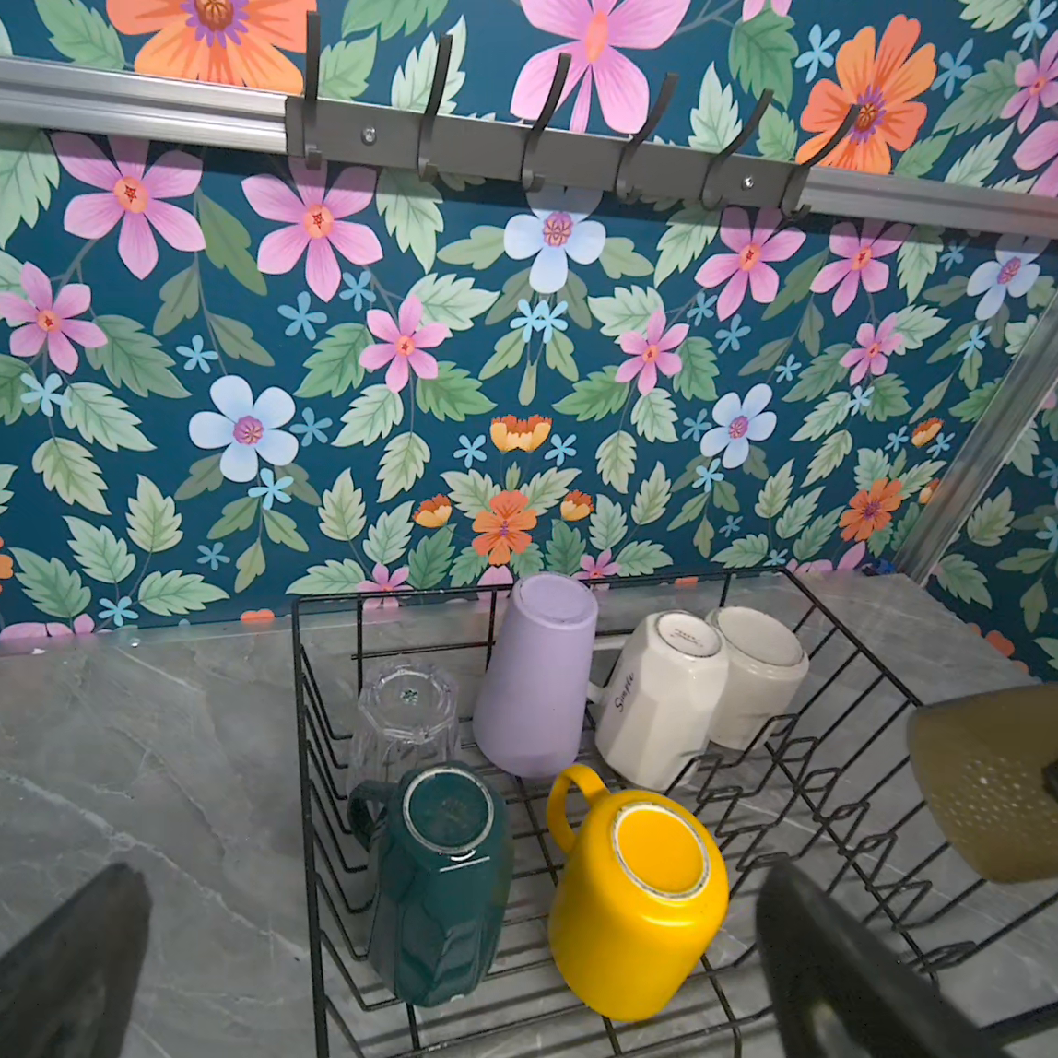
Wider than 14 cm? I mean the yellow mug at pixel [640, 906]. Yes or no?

No.

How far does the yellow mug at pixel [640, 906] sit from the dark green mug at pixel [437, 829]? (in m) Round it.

0.11 m.

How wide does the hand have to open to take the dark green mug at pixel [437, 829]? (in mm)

69 mm.

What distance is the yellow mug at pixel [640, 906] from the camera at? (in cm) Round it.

31 cm.

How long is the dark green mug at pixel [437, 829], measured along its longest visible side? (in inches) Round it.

5 in.

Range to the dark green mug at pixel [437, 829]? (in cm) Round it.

30 cm.

